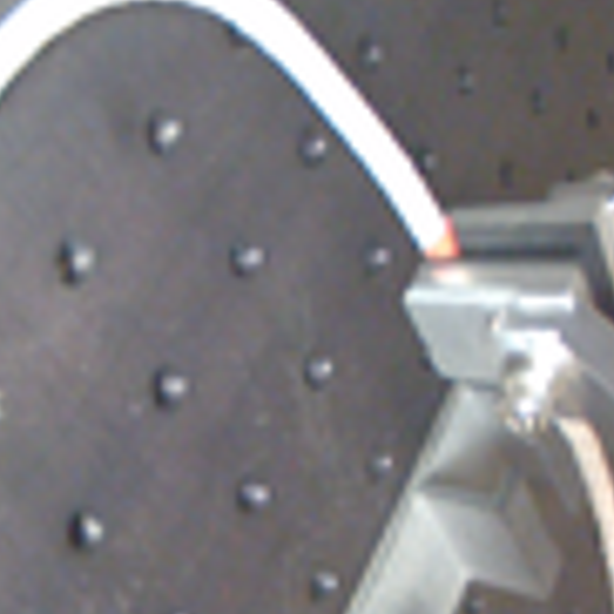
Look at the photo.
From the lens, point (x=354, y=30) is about 156 millimeters away.
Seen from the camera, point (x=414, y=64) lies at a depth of 168 millimeters.
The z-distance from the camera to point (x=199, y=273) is 131 millimeters.
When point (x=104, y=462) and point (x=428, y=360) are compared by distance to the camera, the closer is point (x=104, y=462).
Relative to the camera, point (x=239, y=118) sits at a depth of 136 millimeters.
